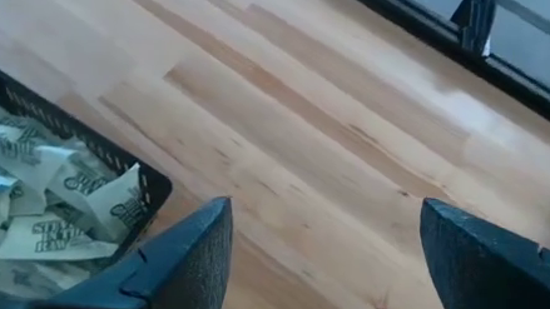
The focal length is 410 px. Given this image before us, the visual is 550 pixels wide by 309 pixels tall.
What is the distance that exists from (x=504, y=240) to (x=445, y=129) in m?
0.28

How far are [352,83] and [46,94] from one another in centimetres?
24.5

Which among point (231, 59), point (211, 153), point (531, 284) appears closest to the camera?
point (531, 284)

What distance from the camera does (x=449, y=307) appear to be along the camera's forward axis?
0.09 meters

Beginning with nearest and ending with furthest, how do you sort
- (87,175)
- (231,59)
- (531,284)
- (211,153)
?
(531,284) < (87,175) < (211,153) < (231,59)

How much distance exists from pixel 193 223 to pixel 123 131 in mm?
243

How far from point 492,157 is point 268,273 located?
0.684 ft

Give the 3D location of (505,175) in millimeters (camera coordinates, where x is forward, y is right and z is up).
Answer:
(324, 189, -17)

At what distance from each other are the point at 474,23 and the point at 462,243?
0.34 metres

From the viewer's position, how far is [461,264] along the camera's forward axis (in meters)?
0.08

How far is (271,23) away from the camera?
1.206ft

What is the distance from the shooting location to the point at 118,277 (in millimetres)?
67

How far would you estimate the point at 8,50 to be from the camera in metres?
0.33

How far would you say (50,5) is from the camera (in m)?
0.35

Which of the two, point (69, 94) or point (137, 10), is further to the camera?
point (137, 10)

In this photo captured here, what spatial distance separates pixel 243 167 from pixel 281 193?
0.114 feet

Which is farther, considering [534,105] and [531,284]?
[534,105]

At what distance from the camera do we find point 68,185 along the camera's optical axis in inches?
9.39

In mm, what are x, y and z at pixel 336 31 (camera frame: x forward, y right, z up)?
(371, 57, 114)

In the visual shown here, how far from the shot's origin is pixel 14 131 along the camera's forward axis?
253 mm

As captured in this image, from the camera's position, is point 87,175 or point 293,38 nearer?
point 87,175

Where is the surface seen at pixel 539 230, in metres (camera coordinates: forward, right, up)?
(0.306, 0.205, -0.059)

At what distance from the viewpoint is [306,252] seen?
0.938 ft
